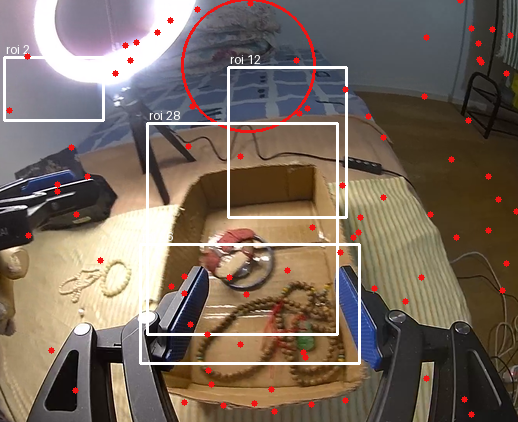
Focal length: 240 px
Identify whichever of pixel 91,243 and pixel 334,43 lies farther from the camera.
pixel 334,43
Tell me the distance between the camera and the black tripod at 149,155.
approx. 0.356m
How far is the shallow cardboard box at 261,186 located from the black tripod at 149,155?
approx. 0.195m
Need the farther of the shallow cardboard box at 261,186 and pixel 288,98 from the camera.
pixel 288,98
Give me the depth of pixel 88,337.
approx. 0.060m
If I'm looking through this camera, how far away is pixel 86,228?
approx. 0.368m
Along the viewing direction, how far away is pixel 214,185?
approx. 0.321m
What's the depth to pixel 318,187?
approx. 0.297m
